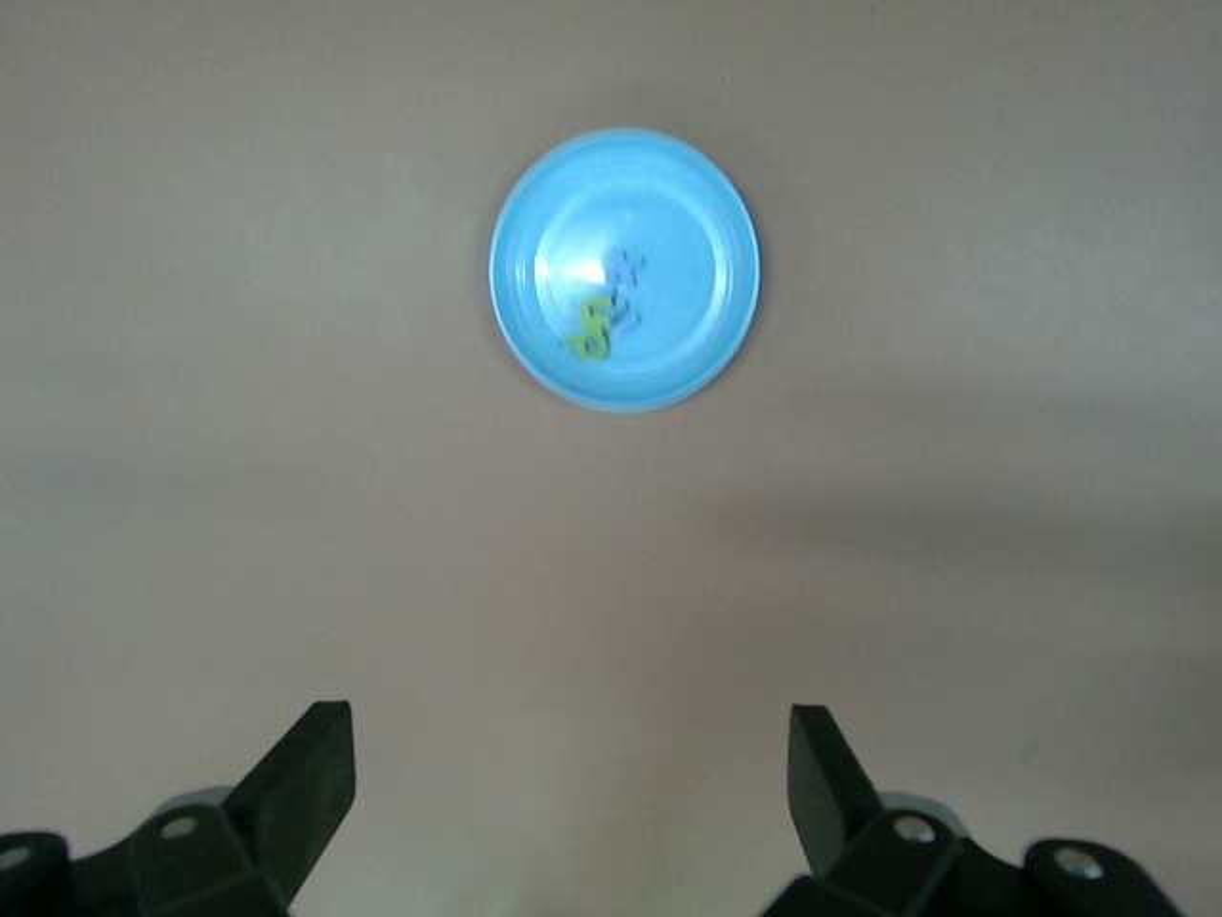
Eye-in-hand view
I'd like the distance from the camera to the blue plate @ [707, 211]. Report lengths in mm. 546 mm.
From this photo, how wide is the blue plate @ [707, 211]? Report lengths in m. 0.199 m.
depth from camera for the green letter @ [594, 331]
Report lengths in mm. 571 mm.
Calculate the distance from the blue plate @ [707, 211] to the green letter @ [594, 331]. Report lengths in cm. 12.2 cm.
